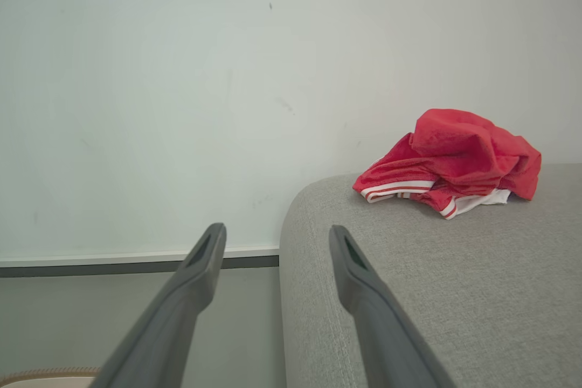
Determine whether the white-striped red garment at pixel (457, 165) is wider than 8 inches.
no
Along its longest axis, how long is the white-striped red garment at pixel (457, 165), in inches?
6.8 inches
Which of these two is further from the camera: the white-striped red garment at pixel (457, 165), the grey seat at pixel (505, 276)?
the white-striped red garment
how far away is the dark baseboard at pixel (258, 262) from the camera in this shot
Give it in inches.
28.8 inches
